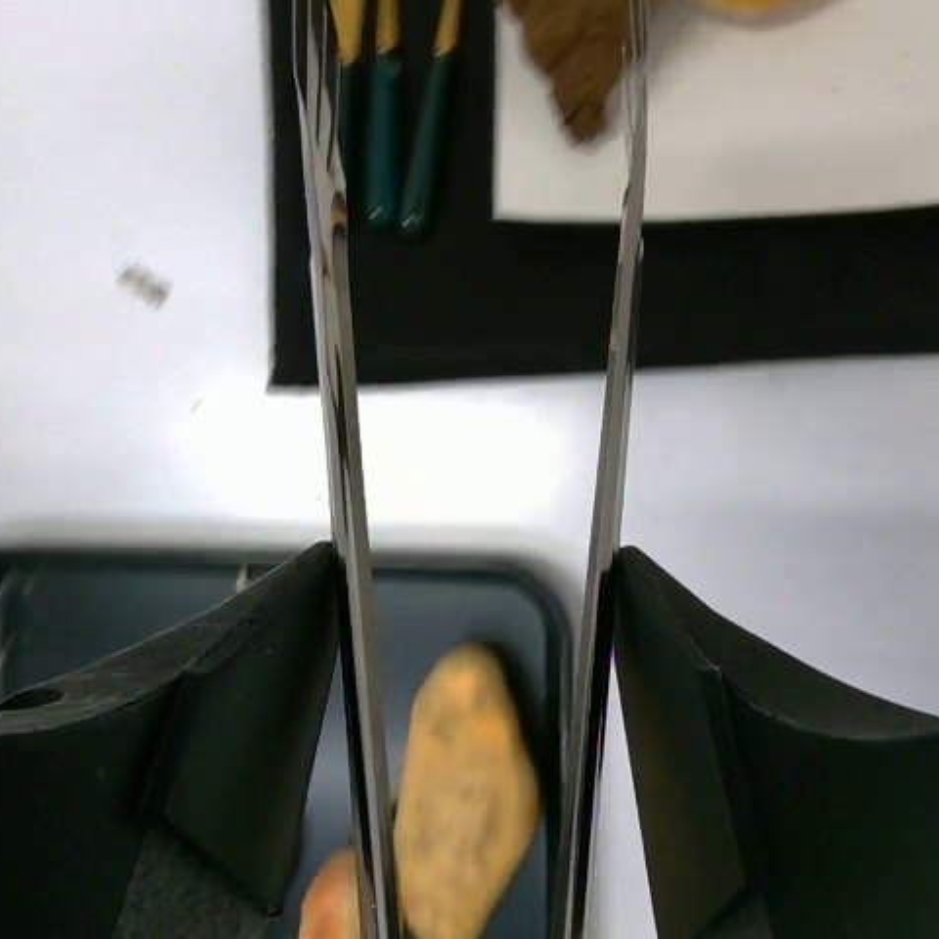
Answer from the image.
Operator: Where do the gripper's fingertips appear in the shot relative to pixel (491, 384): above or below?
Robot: below
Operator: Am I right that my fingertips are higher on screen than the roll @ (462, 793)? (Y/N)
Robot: Y
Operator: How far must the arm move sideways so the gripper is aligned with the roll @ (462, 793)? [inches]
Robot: left by 0.5 in
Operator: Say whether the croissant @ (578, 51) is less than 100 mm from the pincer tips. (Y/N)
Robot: N
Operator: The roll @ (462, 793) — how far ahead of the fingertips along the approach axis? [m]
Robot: approx. 0.023 m
